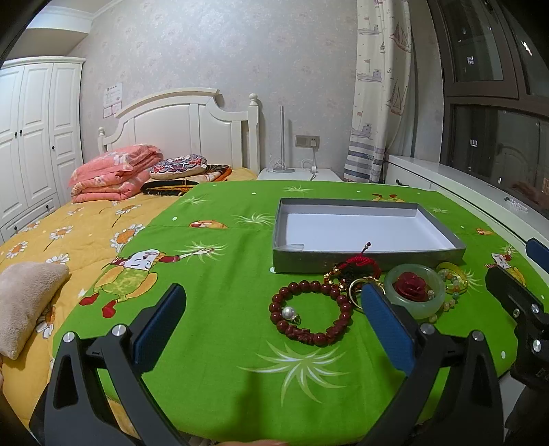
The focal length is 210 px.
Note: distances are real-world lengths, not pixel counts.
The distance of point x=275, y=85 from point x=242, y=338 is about 1563 mm.
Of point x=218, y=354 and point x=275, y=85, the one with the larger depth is point x=275, y=85.
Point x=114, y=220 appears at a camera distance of 790 mm.
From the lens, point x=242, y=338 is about 170 mm away.
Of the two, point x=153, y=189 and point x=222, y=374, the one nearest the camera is point x=222, y=374.
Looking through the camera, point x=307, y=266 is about 239 mm away.
